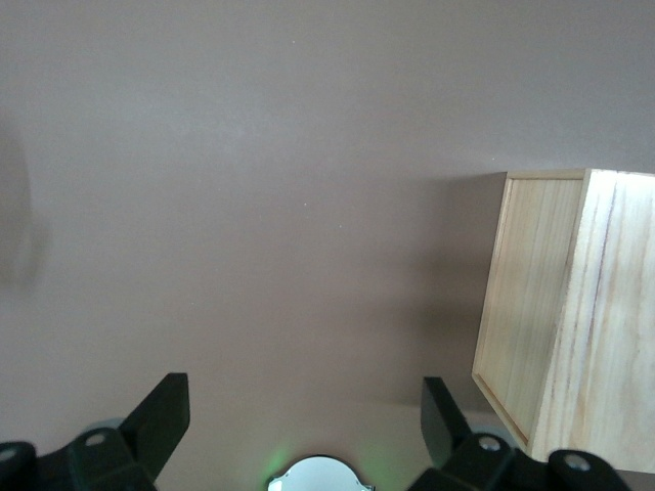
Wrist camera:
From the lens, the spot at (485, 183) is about 622 mm away.
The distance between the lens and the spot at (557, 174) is 479 mm.
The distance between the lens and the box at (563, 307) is 434 mm.
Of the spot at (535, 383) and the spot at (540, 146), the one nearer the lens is the spot at (535, 383).
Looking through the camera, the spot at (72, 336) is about 681 mm away.
